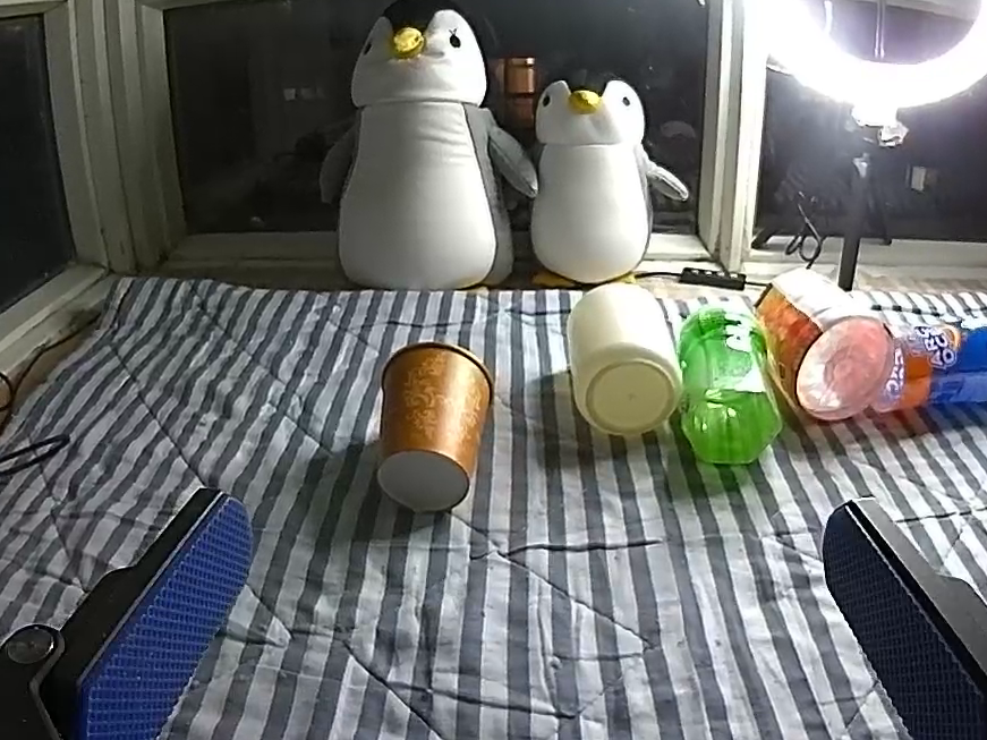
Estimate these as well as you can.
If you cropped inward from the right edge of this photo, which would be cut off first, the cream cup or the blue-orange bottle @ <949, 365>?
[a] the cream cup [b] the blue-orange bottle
[b]
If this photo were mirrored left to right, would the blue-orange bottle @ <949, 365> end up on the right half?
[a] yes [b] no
[b]
